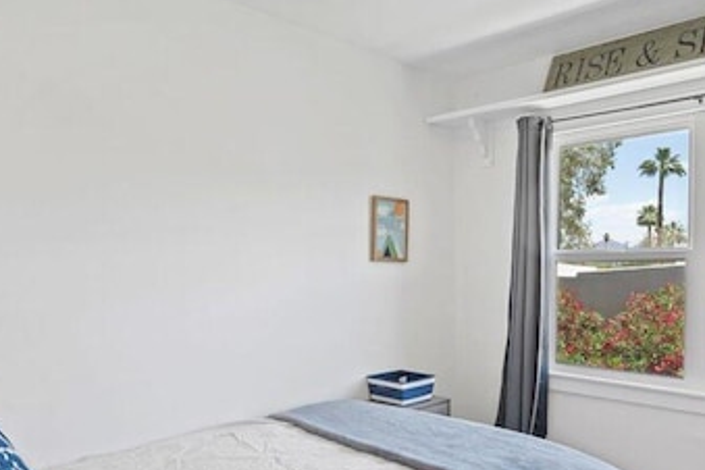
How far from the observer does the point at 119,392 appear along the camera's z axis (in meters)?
2.43

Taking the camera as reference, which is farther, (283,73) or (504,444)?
(283,73)

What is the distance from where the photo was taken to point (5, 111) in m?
2.22

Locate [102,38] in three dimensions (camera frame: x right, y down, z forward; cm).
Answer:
(-95, -75, 246)

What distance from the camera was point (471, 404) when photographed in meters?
3.77

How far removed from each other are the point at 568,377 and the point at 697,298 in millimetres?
776

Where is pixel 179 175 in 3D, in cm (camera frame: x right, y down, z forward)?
(-73, -24, 266)

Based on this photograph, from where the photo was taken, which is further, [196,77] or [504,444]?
[196,77]

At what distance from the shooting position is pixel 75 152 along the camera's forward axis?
7.78 feet

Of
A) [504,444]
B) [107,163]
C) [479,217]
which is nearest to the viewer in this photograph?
[504,444]

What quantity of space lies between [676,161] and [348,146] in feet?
5.47

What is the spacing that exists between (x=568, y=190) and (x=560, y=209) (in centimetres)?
11

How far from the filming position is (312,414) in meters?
2.52

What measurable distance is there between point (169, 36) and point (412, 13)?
1097 mm

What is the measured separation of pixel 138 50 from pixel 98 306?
40.5 inches

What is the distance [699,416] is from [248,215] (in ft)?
7.64

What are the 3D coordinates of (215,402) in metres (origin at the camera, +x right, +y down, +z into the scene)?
(-0.61, 0.75, 2.72)

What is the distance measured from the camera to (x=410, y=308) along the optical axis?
3.63 m

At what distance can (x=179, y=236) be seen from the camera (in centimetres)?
265

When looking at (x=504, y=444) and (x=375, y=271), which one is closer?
(x=504, y=444)

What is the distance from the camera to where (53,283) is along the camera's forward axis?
2.29m

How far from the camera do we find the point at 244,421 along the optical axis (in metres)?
2.58

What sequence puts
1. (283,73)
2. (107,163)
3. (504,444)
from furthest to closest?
1. (283,73)
2. (107,163)
3. (504,444)
